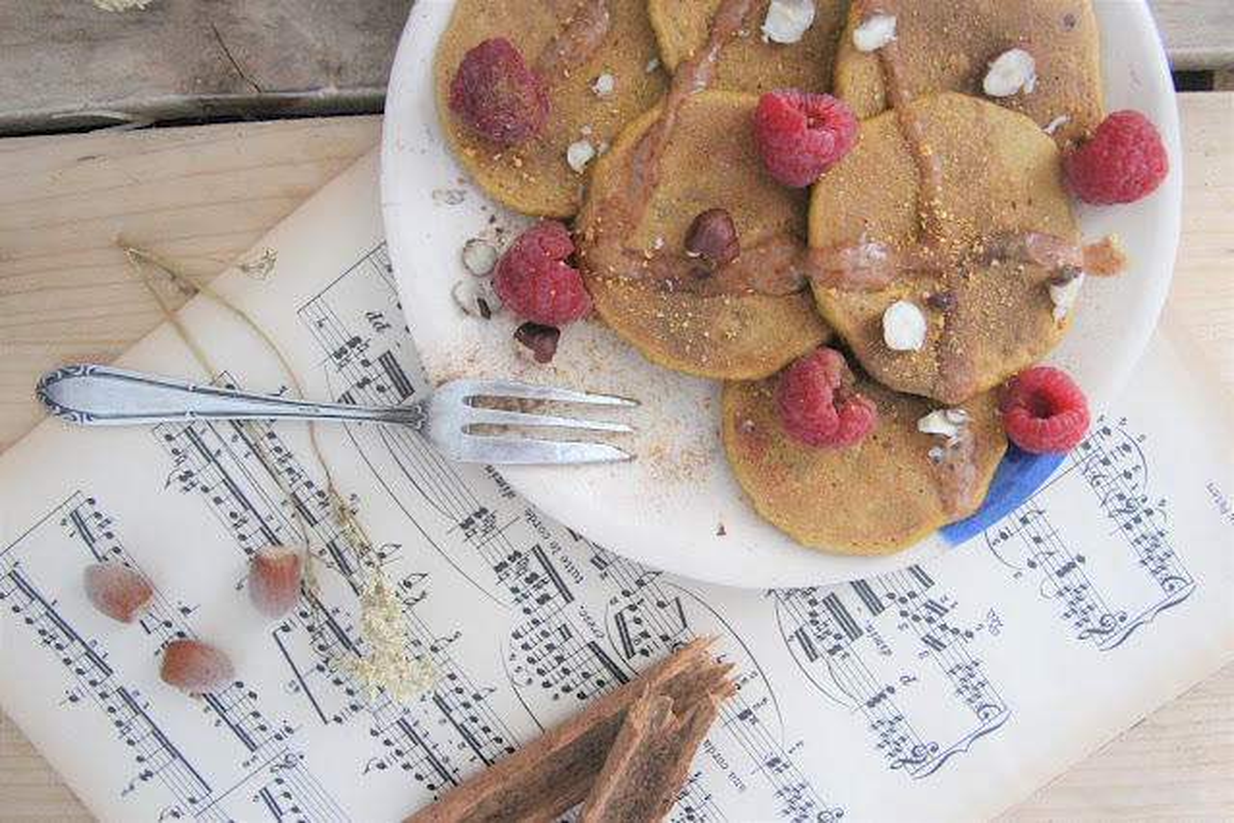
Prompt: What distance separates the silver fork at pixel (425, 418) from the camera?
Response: The silver fork at pixel (425, 418) sits about 290 millimetres away.

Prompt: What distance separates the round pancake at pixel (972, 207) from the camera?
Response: The round pancake at pixel (972, 207) sits about 268 millimetres away.

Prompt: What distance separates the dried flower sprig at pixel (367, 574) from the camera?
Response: The dried flower sprig at pixel (367, 574) sits about 300 millimetres away.

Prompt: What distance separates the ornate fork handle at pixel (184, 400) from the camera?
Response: The ornate fork handle at pixel (184, 400) sits about 298 millimetres away.

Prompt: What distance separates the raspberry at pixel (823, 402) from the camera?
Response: The raspberry at pixel (823, 402) sits about 260 millimetres away.

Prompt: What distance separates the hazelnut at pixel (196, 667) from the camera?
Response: The hazelnut at pixel (196, 667) sits about 300 millimetres away.

